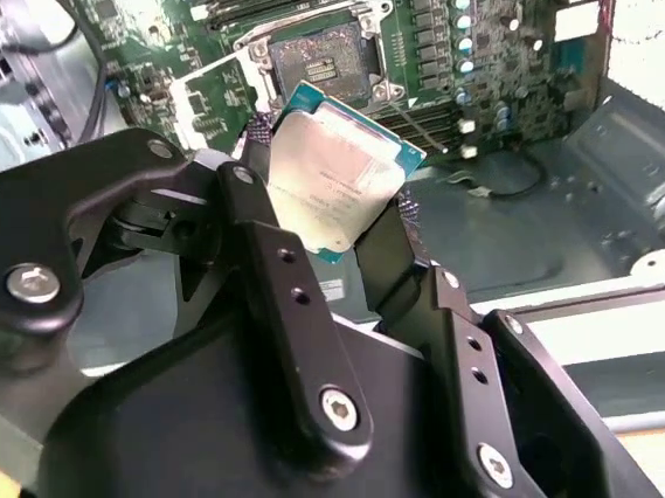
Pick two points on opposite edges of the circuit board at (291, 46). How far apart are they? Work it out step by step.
Real size: about 30.4 cm
Edge pixels: (103, 46), (583, 46)
Apparent size = 583 - 103 = 480 px
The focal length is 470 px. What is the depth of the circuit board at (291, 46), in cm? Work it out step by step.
Depth = focal length * real size / apparent size = 470 * 30.4 / 480 = 29.8 cm
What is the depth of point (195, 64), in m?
0.308
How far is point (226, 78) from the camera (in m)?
0.313
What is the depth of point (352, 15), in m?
0.287
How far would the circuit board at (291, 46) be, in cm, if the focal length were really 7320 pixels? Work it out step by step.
Depth = focal length * real size / apparent size = 7320 * 30.4 / 480 = 463.6 cm
